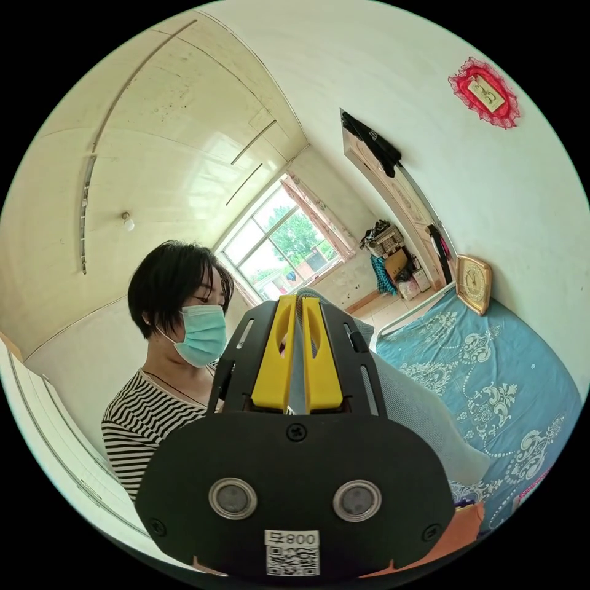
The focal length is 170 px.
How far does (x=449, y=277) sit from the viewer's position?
3.875ft

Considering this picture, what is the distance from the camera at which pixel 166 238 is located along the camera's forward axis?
2.281 meters

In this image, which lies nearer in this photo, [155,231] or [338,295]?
[155,231]

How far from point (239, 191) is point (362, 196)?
2.253 meters

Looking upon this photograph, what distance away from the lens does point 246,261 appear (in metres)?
4.250

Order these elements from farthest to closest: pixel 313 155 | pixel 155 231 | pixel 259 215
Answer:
pixel 259 215
pixel 313 155
pixel 155 231

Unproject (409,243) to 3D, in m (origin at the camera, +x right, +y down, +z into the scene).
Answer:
(1.567, -0.774, 2.046)

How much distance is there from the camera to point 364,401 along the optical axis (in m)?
0.058

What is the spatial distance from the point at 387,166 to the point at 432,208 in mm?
470

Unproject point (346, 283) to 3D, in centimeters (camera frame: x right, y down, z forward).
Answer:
(98.3, -32.5, 341.0)

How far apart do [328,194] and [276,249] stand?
1.681m

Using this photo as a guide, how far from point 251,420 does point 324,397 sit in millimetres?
29

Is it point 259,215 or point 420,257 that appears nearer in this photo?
point 420,257

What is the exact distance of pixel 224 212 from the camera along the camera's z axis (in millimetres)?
3010

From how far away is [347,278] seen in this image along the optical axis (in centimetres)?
337.5

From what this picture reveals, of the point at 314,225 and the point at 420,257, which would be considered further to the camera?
the point at 314,225

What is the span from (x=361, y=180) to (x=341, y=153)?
1.579ft

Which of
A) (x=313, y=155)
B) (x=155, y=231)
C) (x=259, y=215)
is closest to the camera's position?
(x=155, y=231)

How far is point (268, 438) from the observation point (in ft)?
0.139

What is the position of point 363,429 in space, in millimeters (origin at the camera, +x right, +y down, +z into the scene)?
(21, 42, 44)

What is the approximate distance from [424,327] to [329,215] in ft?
8.821

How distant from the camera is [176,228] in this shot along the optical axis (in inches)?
90.38

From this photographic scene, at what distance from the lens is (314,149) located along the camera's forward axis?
104.04 inches
